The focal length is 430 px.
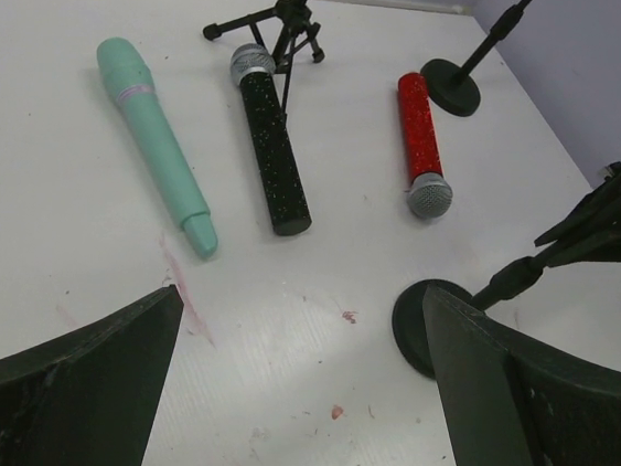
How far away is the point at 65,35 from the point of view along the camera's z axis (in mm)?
456

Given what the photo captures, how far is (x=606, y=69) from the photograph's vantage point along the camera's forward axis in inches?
28.46

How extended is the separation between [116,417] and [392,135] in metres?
0.539

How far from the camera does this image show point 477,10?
2.925ft

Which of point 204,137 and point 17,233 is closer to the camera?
point 17,233

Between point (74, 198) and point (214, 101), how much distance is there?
0.191 meters

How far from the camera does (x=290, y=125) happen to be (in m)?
0.522

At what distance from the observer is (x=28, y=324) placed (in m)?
0.320

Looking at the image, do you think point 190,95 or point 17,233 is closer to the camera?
point 17,233

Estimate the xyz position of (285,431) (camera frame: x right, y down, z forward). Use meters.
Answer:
(-0.021, 0.165, 0.354)

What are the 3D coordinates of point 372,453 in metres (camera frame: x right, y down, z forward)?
(0.055, 0.194, 0.373)

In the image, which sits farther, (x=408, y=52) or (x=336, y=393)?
(x=408, y=52)

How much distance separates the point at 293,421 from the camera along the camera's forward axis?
0.361 meters

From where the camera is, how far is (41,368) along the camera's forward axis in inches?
3.19

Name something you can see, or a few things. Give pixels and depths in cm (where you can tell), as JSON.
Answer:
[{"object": "ring mount", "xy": [293, 17]}, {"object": "round-based stand", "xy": [414, 326], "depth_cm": 43.8}]

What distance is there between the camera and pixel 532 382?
0.073 meters

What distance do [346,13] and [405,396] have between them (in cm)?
57.3

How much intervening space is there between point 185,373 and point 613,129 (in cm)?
78.9
